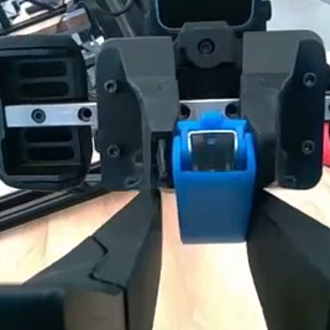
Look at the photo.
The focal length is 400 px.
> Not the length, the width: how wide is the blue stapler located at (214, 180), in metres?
Approximately 0.018 m.
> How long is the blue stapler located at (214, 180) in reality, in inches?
I'd guess 1.3 in.
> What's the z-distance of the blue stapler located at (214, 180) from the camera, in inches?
I'd say 3.5 in.
